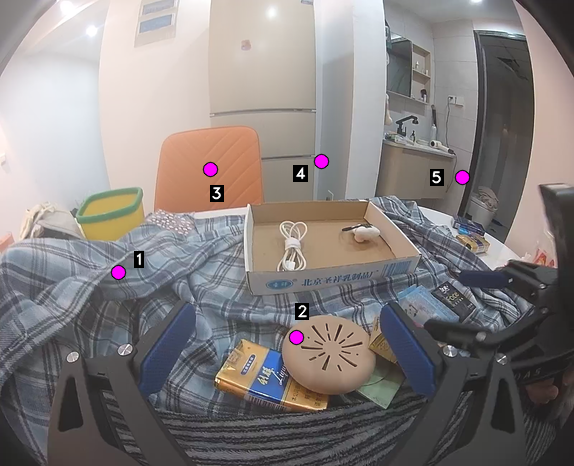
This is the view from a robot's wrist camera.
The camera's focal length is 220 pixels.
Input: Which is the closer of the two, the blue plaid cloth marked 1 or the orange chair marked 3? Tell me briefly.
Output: Closer: the blue plaid cloth
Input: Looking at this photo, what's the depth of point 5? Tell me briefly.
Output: That's 144.1cm.
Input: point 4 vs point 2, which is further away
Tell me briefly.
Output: Point 4 is deeper.
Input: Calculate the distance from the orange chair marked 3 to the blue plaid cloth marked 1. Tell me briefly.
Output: Somewhere around 51.4cm.
